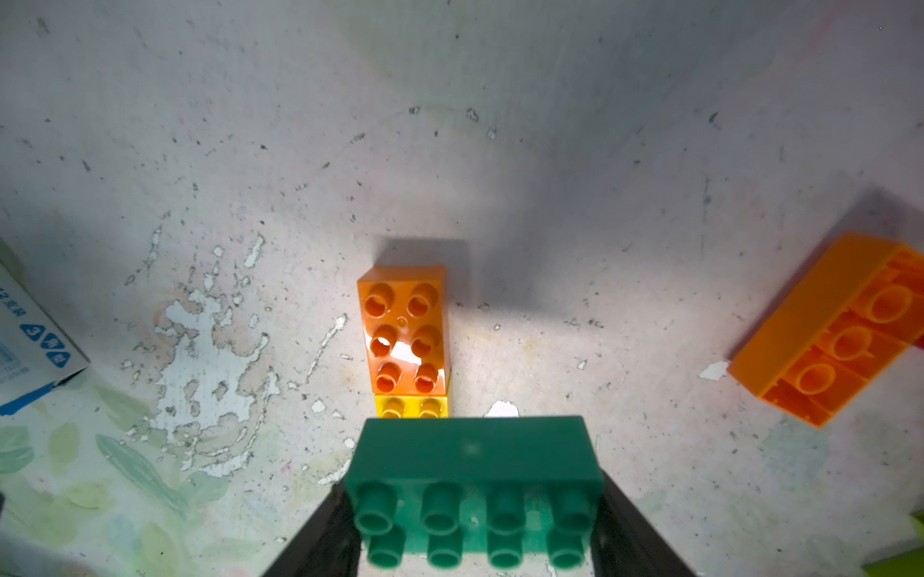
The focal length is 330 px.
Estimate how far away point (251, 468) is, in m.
0.189
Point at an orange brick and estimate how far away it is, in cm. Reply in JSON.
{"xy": [402, 303], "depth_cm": 12.5}
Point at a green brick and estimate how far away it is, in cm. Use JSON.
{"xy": [457, 487], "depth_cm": 7.6}
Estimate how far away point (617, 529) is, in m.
0.072
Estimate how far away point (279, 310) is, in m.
0.154
